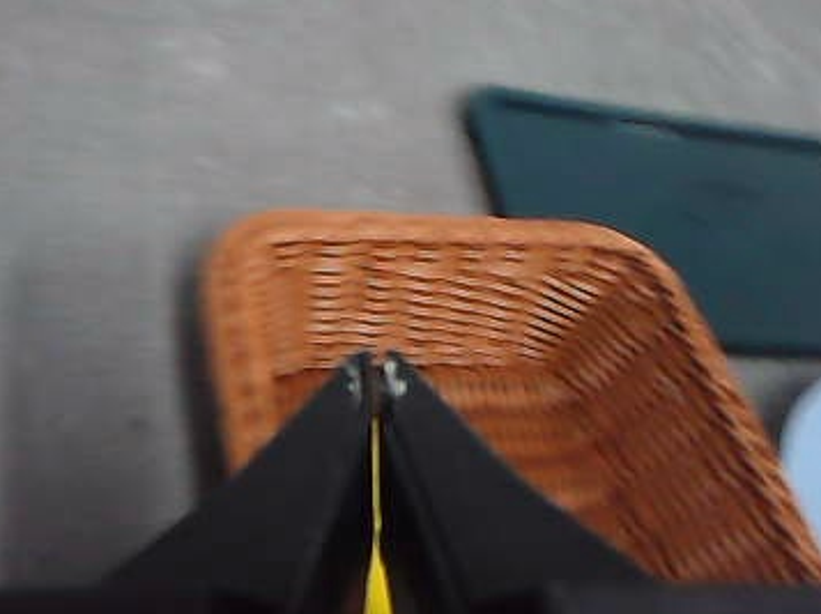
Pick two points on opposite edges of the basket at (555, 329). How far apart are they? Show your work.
True size ≈ 20.8 cm
Edges: (203, 294), (767, 437)
Size in pixels = √((767 - 203)² + (437 - 294)²) = 582 px
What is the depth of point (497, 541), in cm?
8.5
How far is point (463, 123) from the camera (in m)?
0.543
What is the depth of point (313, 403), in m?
0.114
